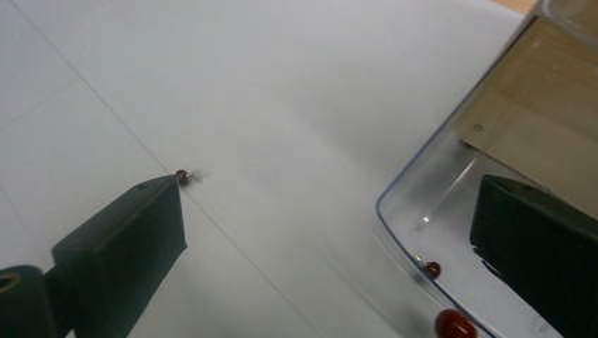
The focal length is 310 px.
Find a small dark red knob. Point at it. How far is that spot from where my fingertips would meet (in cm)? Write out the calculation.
Where the fingertips would meet: pixel (322, 186), depth ≈ 11.2 cm
Small dark red knob: pixel (447, 324), depth ≈ 13.4 cm
Forward = object depth − fingertip depth = 13.4 − 11.2 = 2.2 cm
Right of the fingertips ≈ 5.7 cm
Down from the fingertips ≈ 6.2 cm
Distance = √(forward² + right² + down²) = √(2.2² + 5.7² + 6.2²) = 8.7 cm
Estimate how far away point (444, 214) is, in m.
0.190
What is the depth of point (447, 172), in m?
0.202
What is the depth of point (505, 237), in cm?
7.9
